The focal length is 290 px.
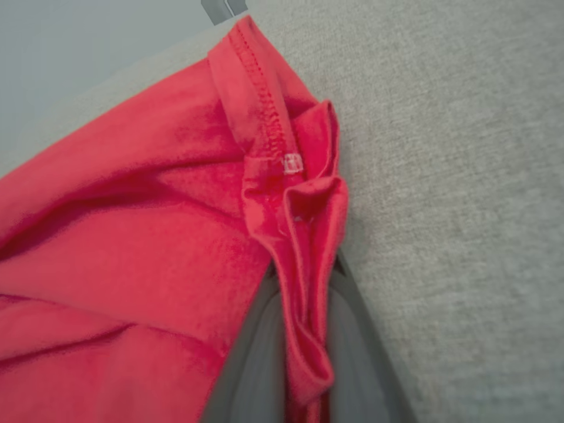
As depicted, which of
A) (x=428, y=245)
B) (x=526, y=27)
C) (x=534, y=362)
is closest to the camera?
(x=534, y=362)

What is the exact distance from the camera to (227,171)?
0.360 ft

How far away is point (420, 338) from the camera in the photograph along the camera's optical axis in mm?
70

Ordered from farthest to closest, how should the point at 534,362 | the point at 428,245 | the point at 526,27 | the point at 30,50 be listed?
1. the point at 30,50
2. the point at 526,27
3. the point at 428,245
4. the point at 534,362

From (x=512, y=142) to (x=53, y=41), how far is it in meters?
0.80

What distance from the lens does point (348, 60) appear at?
0.443ft

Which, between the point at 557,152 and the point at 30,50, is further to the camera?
the point at 30,50

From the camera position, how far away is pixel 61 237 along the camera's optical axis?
0.411ft

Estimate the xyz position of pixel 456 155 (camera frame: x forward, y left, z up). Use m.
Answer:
(0.088, -0.055, 0.017)

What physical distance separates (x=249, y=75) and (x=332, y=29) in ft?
0.27

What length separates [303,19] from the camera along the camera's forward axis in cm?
17.8

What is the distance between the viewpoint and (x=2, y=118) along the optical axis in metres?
0.74

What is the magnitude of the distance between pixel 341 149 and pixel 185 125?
0.196 feet

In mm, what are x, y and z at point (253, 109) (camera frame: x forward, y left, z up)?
(100, 10, 35)

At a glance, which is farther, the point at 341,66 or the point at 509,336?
the point at 341,66

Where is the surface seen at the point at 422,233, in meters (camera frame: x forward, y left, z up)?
(0.081, -0.040, -0.006)

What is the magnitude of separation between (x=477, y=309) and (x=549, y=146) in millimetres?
53

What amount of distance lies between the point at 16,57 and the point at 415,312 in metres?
0.88

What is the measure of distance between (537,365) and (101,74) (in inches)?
31.68

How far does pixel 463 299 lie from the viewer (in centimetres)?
7.0

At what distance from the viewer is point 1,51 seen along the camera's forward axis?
59.9cm

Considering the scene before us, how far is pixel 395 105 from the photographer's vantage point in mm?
108

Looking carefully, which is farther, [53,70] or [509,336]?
[53,70]
